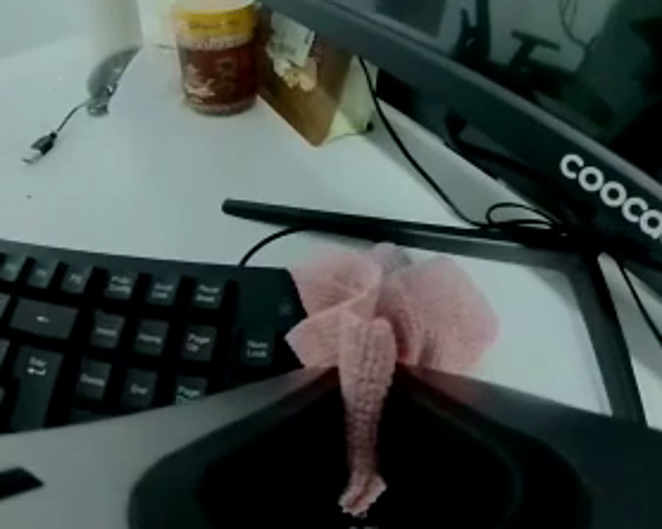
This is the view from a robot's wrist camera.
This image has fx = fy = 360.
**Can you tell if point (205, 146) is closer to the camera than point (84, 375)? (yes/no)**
No

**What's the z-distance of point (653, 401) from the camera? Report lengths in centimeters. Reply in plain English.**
Point (653, 401) appears at a camera distance of 15.3 cm.

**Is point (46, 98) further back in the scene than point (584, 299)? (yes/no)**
Yes

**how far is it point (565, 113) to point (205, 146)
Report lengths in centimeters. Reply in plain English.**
Measured point to point, point (565, 113) and point (205, 146) are 24.8 cm apart.

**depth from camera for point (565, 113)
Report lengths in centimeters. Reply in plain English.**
Measured from the camera, point (565, 113) is 8.6 cm away.

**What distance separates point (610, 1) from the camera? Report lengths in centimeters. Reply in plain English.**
The z-distance from the camera to point (610, 1) is 6.1 cm.

